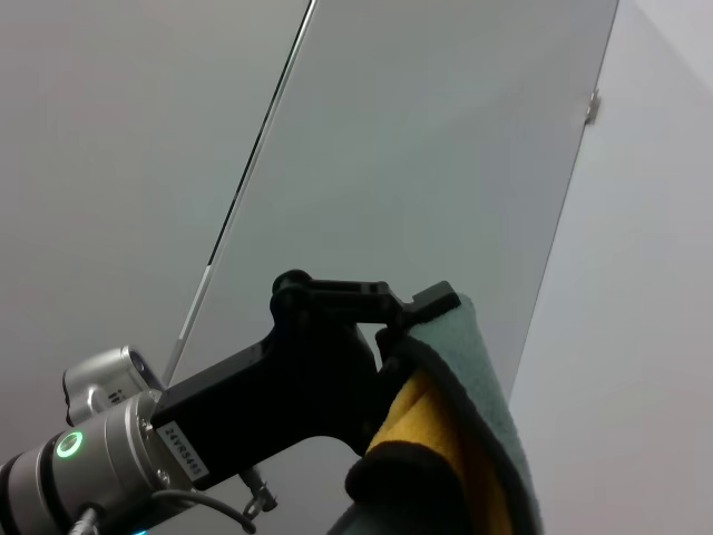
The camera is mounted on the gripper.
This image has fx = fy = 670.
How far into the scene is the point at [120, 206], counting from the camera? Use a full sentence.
The point at [120, 206] lies at roughly 63.3 cm from the camera.
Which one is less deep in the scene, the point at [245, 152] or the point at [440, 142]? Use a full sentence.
Comparing the point at [245, 152] with the point at [440, 142], the nearer to the camera is the point at [245, 152].
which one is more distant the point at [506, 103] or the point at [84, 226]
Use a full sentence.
In terms of distance to the camera, between the point at [506, 103] and the point at [84, 226] the larger belongs to the point at [506, 103].
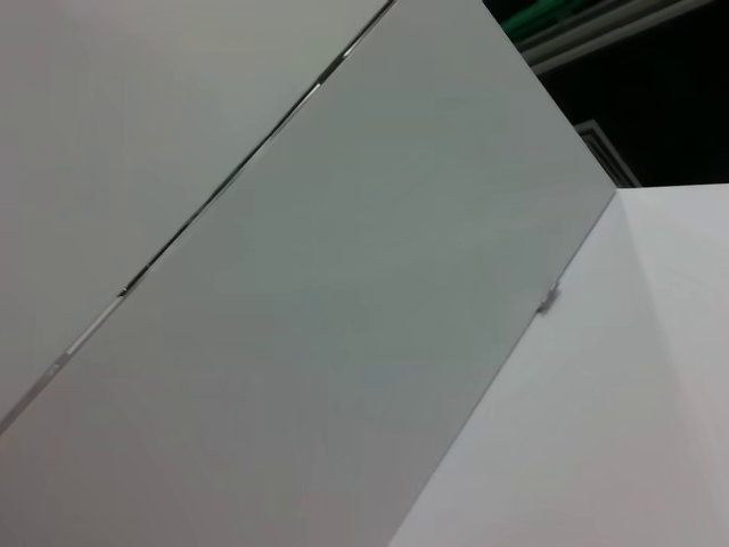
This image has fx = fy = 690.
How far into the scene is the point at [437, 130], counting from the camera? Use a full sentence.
The point at [437, 130] lies at roughly 85.2 cm from the camera.
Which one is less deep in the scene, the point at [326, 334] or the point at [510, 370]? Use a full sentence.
Comparing the point at [326, 334] with the point at [510, 370], the nearer to the camera is the point at [326, 334].
